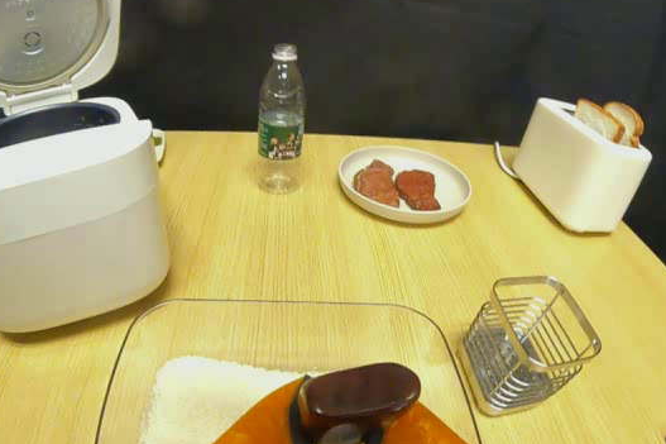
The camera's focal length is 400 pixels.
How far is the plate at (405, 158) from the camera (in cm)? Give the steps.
Physical size ≈ 19.5 cm
Edges: (339, 175), (470, 194)
Apparent size = √((470 − 339)² + (194 − 175)²) = 132 px
Distance = focal length × physical size ÷ apparent size = 400 × 19.5 ÷ 132 = 59.1 cm
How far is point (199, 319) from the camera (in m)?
0.339
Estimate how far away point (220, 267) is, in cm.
40.8
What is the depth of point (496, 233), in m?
0.496
